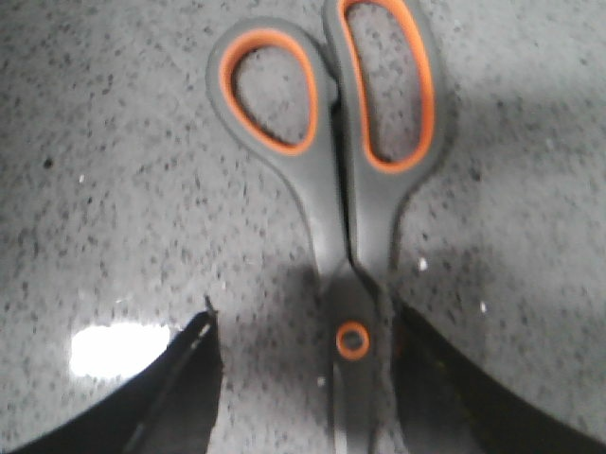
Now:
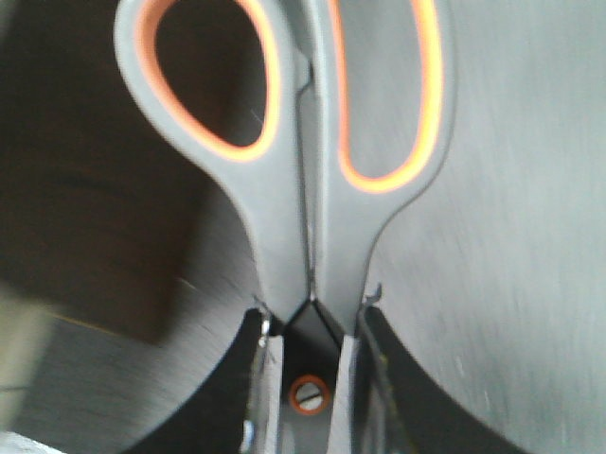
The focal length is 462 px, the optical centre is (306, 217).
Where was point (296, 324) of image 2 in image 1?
moved
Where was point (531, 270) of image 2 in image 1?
[523, 34]
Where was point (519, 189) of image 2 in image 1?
out of view
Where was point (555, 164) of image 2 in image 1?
out of view
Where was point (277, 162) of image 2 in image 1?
moved
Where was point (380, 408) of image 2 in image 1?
on the gripper
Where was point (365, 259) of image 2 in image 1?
moved
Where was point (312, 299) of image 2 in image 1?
moved
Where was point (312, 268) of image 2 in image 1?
moved
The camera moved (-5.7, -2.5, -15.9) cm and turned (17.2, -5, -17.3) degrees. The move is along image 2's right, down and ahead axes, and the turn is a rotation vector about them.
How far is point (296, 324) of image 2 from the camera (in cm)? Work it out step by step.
Match in image 1: it moved, so can't triangulate
Depth by eye ≈ 11.4 cm
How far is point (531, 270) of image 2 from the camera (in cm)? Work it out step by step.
Match in image 1: (523, 34)
Lens distortion: small
Corrected for the turn = (523, 34) rotated by (-17.2, 5, 17.3) degrees = (586, 251)
Disparity in x = 586 − 531 = 55 px
Pixels from centre = 586 − 306 = 280 px
Depth = (focal length × move right − pixels from centre × move ahead) / disparity = (462 × (-5.7) − 280 × (-15.9)) / 55 = (-2633.4 − (-4452)) / 55 = 1818.6 / 55 = 33.1 cm
